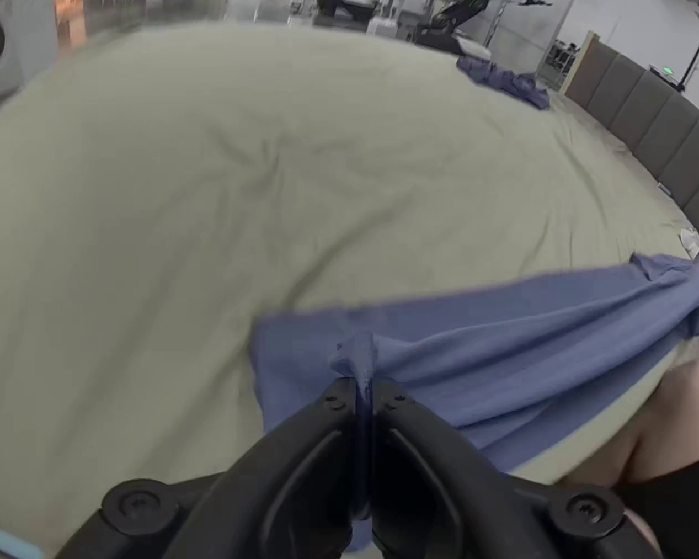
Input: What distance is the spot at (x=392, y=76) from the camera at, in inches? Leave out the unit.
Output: 22.8
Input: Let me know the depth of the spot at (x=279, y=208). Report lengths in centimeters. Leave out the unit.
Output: 27.6
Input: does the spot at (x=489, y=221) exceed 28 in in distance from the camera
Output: No
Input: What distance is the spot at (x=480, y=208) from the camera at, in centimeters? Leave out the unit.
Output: 34.1
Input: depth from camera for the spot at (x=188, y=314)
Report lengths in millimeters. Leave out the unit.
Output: 200
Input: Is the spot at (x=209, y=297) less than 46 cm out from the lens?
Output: Yes
